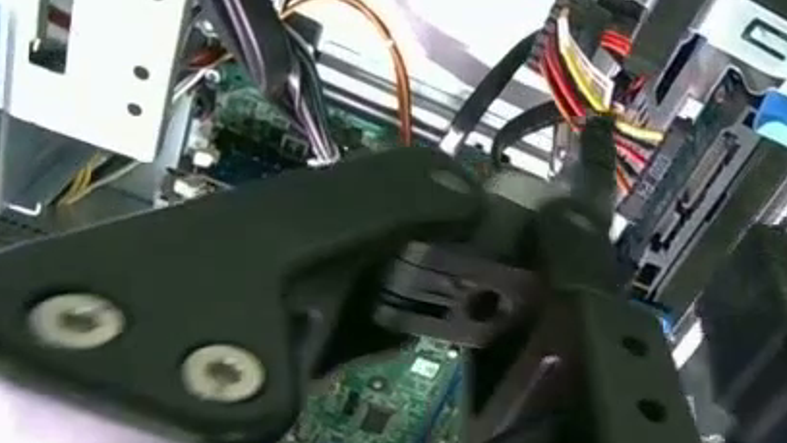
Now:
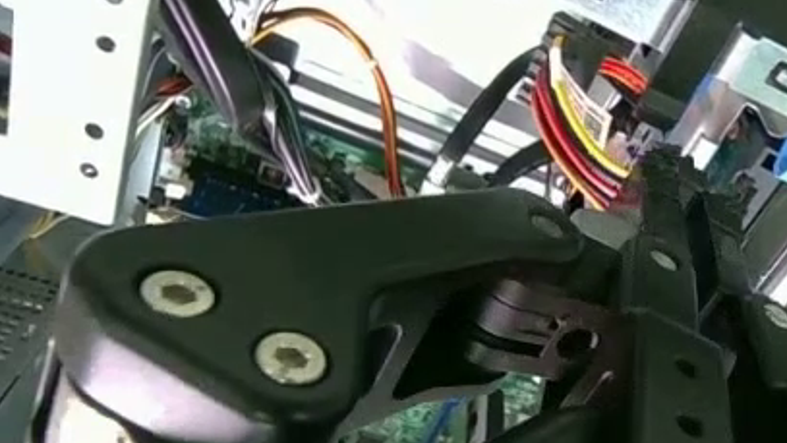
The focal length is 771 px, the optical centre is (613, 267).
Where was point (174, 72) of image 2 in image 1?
[206, 44]
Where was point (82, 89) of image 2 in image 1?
[133, 34]
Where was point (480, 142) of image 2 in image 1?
[487, 120]
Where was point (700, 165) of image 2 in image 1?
[689, 125]
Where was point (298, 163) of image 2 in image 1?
[320, 130]
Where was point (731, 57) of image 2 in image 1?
[711, 14]
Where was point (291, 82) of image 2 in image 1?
[314, 58]
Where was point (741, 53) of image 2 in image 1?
[719, 10]
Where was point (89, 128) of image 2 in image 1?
[137, 70]
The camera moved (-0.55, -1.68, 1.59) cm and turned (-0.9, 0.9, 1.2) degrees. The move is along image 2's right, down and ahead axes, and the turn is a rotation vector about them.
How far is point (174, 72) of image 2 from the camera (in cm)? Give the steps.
Match in image 1: (206, 44)
Lens distortion: small
With the camera's turn undone = (206, 44) rotated by (0.9, -0.9, -1.2) degrees = (184, 38)
Shift in y = 38 − 72 = -34 px
Pixels from centre = 38 − 267 = -229 px
Depth = (focal length × move down − pixels from centre × move ahead) ÷ shift = (771 × (-1.68) − (-229) × 1.59) ÷ (-34) = (-1295.28 − (-364.11)) ÷ (-34) = -931.17 ÷ (-34) = 27.4 cm
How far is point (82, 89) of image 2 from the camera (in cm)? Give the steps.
Match in image 1: (133, 34)
Lens distortion: too large to triangulate
Estimated depth ≈ 14.8 cm
